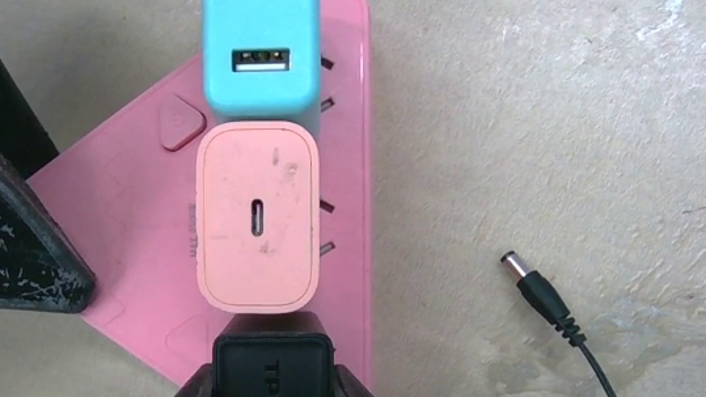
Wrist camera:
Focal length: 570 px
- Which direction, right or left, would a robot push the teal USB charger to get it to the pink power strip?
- left
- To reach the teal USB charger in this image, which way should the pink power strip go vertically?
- up
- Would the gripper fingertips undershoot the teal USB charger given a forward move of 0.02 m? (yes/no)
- yes
